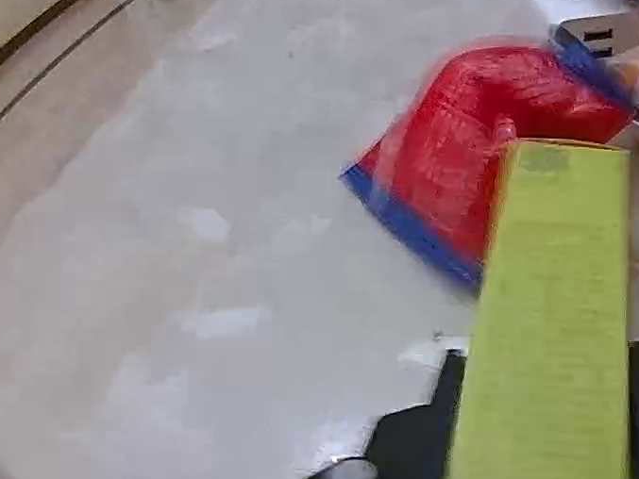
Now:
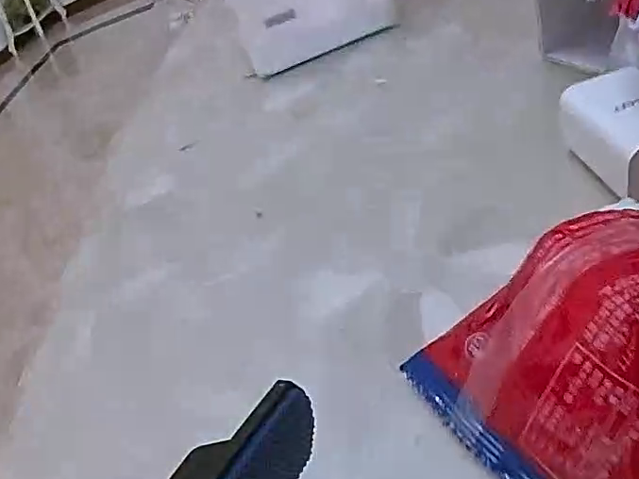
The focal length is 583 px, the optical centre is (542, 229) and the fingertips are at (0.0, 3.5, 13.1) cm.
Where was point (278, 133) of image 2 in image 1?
[331, 12]
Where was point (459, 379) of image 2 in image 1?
[373, 167]
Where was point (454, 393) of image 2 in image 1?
[370, 180]
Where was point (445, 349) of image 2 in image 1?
[371, 152]
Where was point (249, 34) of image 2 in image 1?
out of view
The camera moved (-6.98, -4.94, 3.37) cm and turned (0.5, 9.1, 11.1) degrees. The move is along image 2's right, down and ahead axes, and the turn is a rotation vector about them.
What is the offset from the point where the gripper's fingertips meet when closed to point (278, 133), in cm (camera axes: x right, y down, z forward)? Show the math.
Same point in image 1: (331, 12)
Lens distortion: too large to triangulate
Depth by eye ≈ 25.1 cm
Right of the camera ≈ -12.4 cm
Down from the camera ≈ -4.5 cm
From the fingertips = (right, down, depth) - fingertips = (-12.4, -4.5, 25.1) - (0.0, 3.5, 13.1) = (-12.4, -8.0, 12.0) cm
Between the fingers? no
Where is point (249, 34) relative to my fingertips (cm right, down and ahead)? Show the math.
Same point in image 1: out of view, so can't triangulate
Depth by eye ≈ 27.5 cm
Right of the camera ≈ -15.9 cm
Down from the camera ≈ -10.6 cm
From the fingertips = (right, down, depth) - fingertips = (-15.9, -10.6, 27.5) - (0.0, 3.5, 13.1) = (-15.9, -14.1, 14.4) cm
Between the fingers? no
